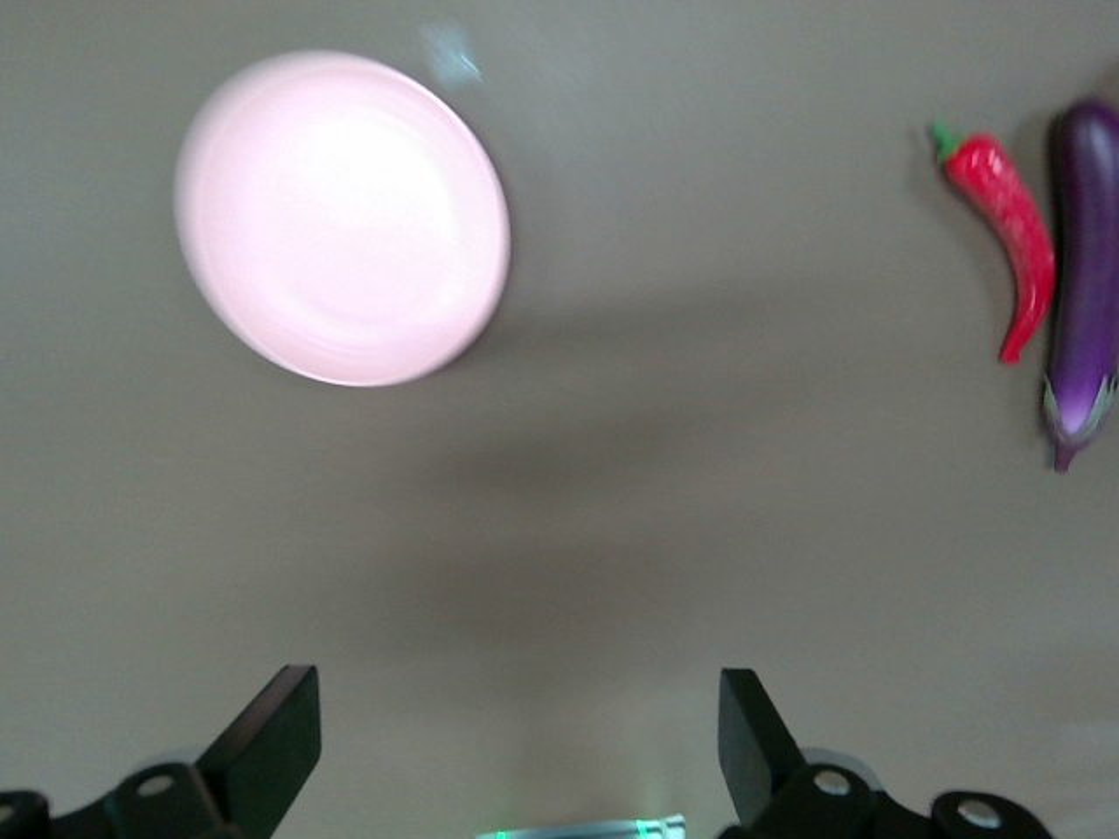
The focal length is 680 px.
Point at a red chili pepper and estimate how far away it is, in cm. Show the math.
Position in the image: (976, 165)
Edges: (974, 136), (1035, 331)
Apparent size = √((1035 - 974)² + (331 - 136)²) = 204 px
True size ≈ 13.6 cm
Depth = focal length · true size / apparent size = 680 · 13.6 / 204 = 45.3 cm
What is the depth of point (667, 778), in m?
0.593
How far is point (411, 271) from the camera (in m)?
0.443
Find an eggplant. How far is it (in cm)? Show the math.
Position in the image: (1086, 138)
Edges: (1078, 452), (1091, 99)
Apparent size = √((1091 - 1078)² + (452 - 99)²) = 353 px
True size ≈ 22.8 cm
Depth = focal length · true size / apparent size = 680 · 22.8 / 353 = 43.9 cm
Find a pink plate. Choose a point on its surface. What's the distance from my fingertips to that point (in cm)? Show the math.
Where the fingertips would meet: pixel (522, 683), depth ≈ 16.4 cm
Pink plate: pixel (340, 201), depth ≈ 42.9 cm
Ahead = object depth - fingertip depth = 42.9 - 16.4 = 26.5 cm
Right of the fingertips ≈ -13.3 cm
Down from the fingertips ≈ -20.5 cm
Distance = √(ahead² + right² + down²) = √(26.5² + (-13.3)² + (-20.5)²) = 36.0 cm
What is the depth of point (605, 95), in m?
0.417
